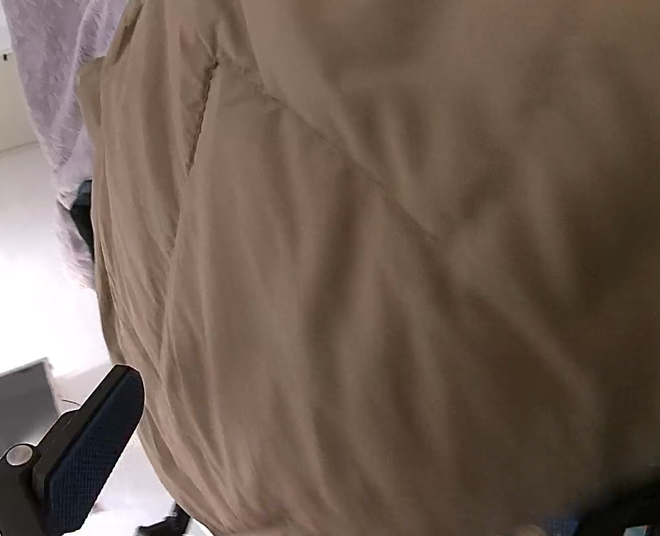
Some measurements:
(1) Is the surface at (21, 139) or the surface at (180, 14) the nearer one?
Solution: The surface at (180, 14) is closest.
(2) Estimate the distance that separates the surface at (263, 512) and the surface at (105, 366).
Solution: That's roughly 73.7 inches.
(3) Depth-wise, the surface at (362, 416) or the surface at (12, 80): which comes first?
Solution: The surface at (362, 416), by the look of it.
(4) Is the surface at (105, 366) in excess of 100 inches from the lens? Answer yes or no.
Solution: No.
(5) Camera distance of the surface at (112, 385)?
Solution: The camera is 3.5 inches from the surface at (112, 385).
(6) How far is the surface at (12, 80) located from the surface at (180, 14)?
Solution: Straight line: 102.1 inches.
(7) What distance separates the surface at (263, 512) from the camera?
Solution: About 4.1 inches from the camera.
